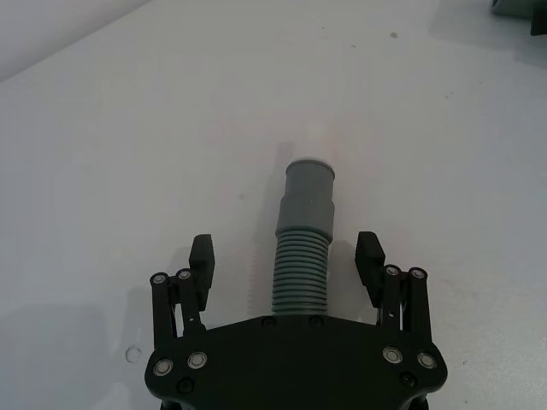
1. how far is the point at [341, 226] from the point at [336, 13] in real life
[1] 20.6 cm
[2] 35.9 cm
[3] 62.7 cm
1
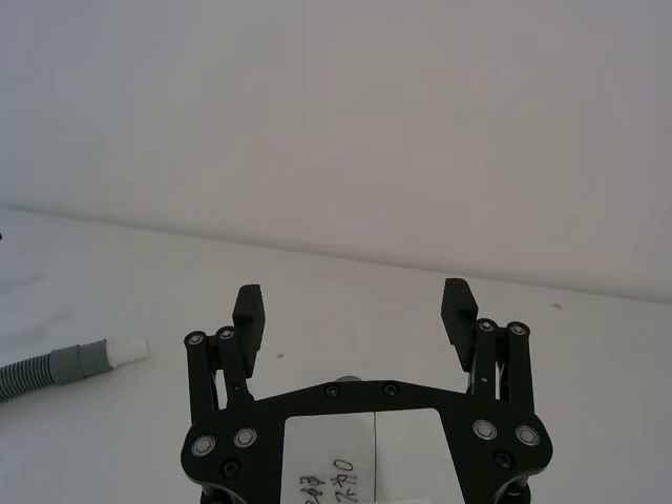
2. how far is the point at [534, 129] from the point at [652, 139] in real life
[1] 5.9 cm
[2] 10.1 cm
2
